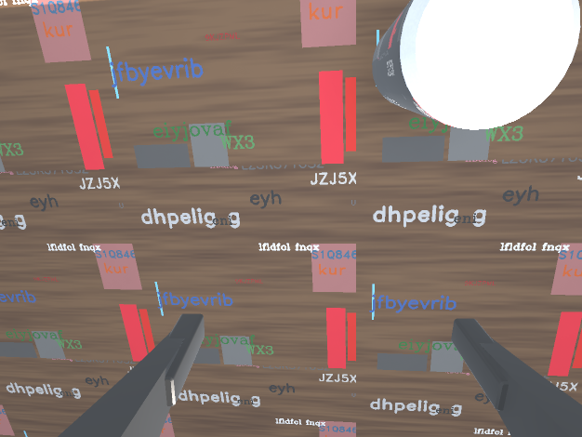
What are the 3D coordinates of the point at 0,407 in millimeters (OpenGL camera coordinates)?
(-302, -198, -397)

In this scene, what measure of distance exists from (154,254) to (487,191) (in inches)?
10.29

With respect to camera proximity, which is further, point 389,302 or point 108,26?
point 389,302

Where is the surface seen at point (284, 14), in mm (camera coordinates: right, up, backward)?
(-4, 130, -232)

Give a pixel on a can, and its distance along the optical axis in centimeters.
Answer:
(481, 43), 10.7 centimeters

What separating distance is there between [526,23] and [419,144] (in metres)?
0.145

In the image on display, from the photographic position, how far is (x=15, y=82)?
10.73 inches

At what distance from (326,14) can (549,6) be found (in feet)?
0.502

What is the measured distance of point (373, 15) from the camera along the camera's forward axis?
22.5 centimetres

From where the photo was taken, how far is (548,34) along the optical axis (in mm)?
104

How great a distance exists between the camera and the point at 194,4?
0.237 meters

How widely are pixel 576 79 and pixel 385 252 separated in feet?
0.544

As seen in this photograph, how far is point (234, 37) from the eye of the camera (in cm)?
24.1

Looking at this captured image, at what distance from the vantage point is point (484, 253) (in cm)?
26.7

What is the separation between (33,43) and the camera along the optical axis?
0.856ft

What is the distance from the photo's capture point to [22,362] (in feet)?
1.214
